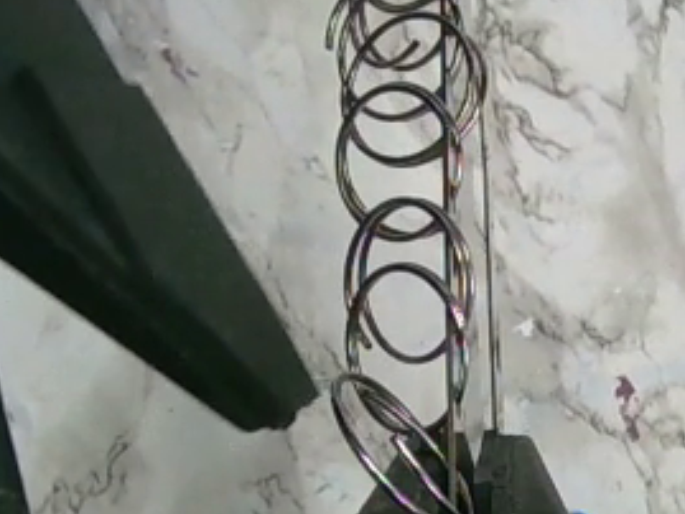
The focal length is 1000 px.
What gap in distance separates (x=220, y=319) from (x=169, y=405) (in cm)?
21.3

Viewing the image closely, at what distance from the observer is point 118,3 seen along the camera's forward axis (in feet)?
1.19

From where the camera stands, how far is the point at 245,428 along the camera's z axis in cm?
12.4

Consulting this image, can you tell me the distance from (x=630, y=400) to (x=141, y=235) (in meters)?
0.29

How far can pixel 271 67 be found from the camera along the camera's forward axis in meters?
0.37

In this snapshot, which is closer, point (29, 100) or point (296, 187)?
point (29, 100)

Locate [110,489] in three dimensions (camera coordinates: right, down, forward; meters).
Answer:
(-0.069, 0.071, 0.315)

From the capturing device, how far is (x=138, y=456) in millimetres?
320

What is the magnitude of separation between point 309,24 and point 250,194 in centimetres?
7.2

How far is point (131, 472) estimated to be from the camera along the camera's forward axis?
0.32m

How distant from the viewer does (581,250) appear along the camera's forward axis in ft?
1.26

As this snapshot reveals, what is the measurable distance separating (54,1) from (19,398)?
208 millimetres

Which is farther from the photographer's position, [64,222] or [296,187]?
[296,187]

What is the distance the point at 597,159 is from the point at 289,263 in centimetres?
13.5

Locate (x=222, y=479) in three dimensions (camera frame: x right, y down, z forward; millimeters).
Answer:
(-37, 71, 324)

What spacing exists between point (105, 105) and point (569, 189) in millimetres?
286

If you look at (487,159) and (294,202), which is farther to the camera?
(487,159)

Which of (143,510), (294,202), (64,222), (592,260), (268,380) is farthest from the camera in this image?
(592,260)

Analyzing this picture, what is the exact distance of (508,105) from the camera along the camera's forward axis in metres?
0.39

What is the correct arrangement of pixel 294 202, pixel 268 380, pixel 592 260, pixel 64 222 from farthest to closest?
1. pixel 592 260
2. pixel 294 202
3. pixel 268 380
4. pixel 64 222

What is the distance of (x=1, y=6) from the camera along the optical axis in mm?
118

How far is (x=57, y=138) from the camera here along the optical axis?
112 millimetres

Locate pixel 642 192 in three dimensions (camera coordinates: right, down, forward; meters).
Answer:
(0.123, -0.027, 0.399)
